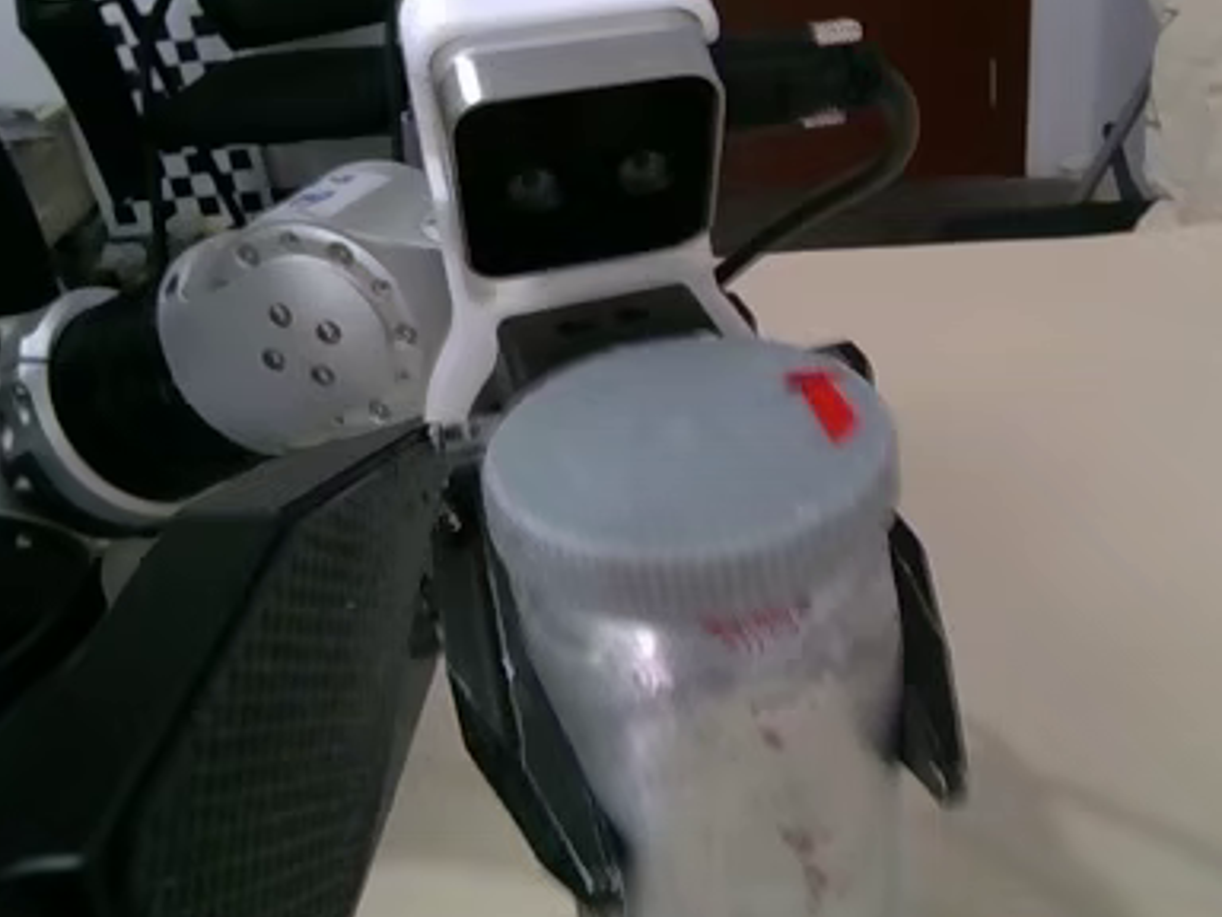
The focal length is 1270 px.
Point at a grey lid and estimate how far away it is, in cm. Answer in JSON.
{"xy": [698, 472], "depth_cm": 14.0}
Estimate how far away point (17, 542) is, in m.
0.307
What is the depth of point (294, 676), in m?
0.071
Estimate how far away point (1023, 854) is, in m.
0.351
